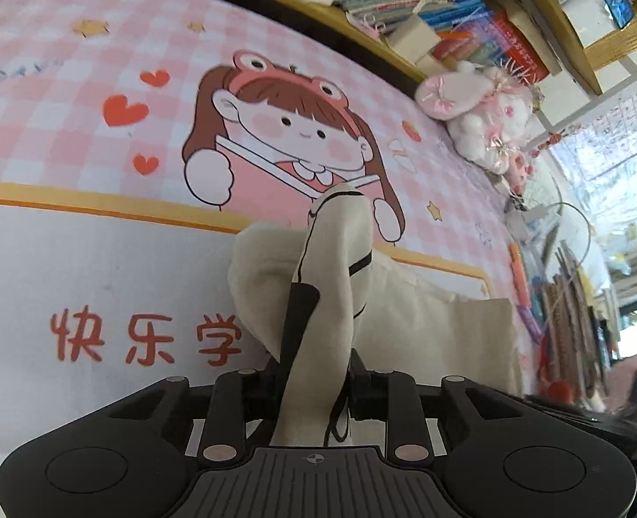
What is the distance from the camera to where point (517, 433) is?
58mm

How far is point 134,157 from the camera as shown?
171 millimetres

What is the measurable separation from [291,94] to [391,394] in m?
0.288

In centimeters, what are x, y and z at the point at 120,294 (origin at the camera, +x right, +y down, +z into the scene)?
(-9.6, 1.6, 13.9)

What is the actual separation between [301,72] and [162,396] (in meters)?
0.346

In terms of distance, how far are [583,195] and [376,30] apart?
59.33 inches

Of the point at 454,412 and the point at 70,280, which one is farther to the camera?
the point at 70,280

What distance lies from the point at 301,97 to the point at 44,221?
9.97 inches

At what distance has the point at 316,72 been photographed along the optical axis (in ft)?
1.115

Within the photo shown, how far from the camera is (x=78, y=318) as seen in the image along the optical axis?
4.78 inches

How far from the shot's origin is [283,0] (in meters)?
0.338

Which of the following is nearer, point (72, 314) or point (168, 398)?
point (168, 398)

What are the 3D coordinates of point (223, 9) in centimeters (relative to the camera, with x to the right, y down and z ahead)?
(-11.2, -30.3, 30.0)

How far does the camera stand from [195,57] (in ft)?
0.779

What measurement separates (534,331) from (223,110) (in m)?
0.486

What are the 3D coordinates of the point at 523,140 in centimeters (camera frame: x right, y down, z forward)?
(38.3, -22.7, 50.0)

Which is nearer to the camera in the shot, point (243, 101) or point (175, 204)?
point (175, 204)

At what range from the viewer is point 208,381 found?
148 mm

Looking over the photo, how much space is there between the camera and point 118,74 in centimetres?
18.4

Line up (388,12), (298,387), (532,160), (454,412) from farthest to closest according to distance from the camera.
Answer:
(532,160)
(388,12)
(298,387)
(454,412)

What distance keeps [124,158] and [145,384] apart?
5.08 inches

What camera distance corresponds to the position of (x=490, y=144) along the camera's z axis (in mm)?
471

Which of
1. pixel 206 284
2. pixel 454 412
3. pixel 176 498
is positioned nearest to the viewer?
pixel 176 498
